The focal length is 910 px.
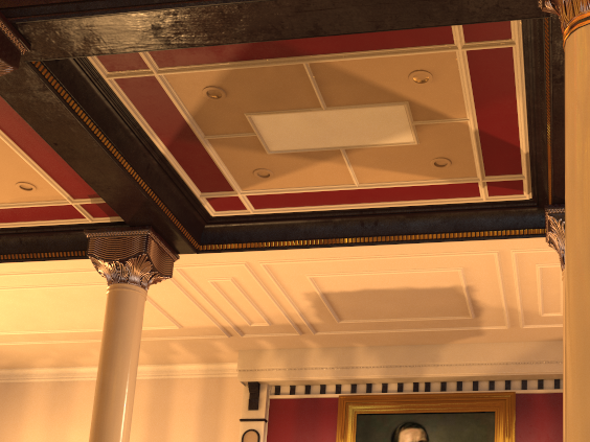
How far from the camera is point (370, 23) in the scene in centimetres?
610

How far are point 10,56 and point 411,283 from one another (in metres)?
5.52

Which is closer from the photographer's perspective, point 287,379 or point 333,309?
point 333,309

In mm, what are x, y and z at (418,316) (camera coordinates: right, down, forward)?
(1566, 1177, 11602)

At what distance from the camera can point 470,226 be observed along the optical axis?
864cm

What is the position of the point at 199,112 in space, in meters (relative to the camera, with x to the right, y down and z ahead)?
(-0.75, -0.81, 7.73)

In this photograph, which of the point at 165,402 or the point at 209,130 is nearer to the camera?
the point at 209,130

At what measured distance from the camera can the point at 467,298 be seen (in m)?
10.9

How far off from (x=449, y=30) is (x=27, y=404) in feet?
34.2

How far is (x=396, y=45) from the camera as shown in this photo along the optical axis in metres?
6.75

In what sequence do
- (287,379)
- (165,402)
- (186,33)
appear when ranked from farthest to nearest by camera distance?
(165,402)
(287,379)
(186,33)

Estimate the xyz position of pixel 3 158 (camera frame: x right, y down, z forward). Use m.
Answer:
(-2.52, -0.48, 8.67)

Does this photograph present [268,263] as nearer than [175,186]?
No

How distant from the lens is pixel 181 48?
6518 mm

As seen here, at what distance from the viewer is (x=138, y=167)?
821 centimetres

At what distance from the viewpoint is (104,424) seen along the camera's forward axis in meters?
8.29

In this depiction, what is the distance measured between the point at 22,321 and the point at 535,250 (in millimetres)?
7024

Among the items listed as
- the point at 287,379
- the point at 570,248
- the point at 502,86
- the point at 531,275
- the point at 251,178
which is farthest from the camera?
the point at 287,379

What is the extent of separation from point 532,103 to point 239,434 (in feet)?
25.9

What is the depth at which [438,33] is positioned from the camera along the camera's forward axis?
6.60 m

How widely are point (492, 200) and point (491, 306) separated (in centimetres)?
298

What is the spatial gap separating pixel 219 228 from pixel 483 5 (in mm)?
4210

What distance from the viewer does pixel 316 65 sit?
23.1 ft
